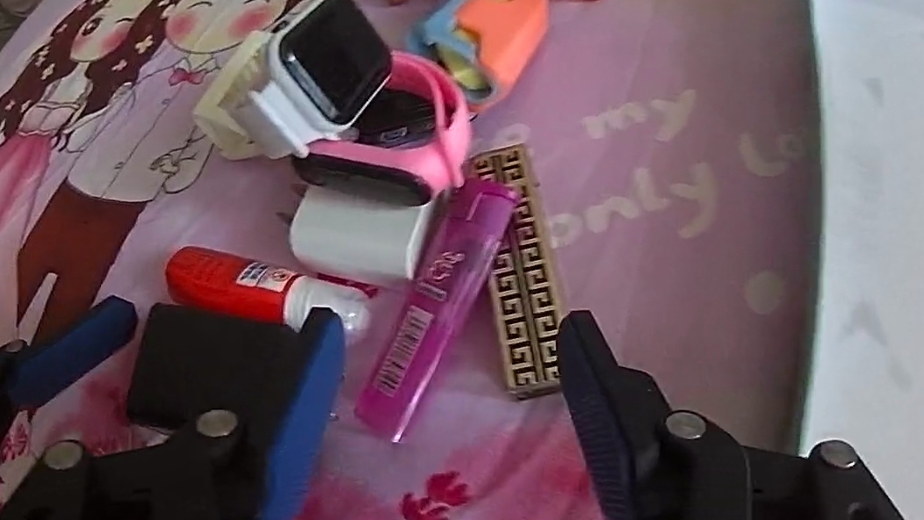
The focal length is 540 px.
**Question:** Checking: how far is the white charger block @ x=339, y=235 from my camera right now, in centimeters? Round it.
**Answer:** 16 cm

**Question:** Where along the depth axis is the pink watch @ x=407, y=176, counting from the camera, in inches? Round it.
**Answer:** 6 in

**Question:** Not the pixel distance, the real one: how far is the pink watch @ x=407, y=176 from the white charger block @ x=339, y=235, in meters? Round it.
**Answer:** 0.03 m

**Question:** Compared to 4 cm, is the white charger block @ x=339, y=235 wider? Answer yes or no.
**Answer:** no

